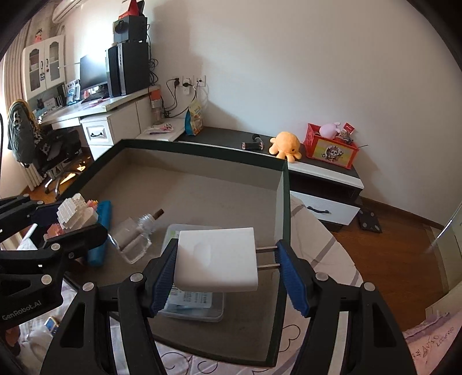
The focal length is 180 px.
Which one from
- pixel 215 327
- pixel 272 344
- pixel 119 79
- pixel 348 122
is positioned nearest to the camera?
pixel 272 344

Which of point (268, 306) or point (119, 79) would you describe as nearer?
point (268, 306)

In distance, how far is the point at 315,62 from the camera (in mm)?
772

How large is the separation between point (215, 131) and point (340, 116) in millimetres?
901

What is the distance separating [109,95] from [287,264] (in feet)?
4.36

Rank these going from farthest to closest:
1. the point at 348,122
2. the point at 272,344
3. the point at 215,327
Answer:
the point at 348,122
the point at 215,327
the point at 272,344

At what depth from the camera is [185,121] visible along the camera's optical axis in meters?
1.05

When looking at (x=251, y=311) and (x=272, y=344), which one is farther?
(x=251, y=311)

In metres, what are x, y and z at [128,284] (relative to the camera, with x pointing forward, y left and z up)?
(0.065, 0.045, -0.039)

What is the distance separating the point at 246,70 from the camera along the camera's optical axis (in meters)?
0.93

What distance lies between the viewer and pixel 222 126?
1.22 metres

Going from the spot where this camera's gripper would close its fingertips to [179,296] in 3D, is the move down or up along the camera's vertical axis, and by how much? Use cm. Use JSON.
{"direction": "down", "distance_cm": 4.1}

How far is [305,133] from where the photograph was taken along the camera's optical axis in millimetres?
1112

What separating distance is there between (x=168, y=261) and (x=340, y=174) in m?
1.10

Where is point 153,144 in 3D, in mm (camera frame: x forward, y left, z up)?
(262, 121, 87)

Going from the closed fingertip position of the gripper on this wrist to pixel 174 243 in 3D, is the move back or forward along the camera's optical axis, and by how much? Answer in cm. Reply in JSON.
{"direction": "back", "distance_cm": 2.5}

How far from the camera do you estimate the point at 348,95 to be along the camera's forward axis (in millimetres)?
831

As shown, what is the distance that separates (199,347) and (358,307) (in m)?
0.13

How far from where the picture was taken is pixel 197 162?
10.48 inches

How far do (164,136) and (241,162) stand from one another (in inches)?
36.06

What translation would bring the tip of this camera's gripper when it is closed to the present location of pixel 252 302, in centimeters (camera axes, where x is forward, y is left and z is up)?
(1.7, -2.3, -6.2)

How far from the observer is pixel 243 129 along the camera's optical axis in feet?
3.95

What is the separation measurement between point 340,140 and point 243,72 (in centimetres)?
76.1

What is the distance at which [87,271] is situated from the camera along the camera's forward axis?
14.6 cm

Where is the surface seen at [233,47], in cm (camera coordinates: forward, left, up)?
(82.6, -3.8, 95.5)

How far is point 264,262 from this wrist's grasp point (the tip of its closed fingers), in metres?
0.06

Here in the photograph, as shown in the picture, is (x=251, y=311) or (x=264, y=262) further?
(x=264, y=262)
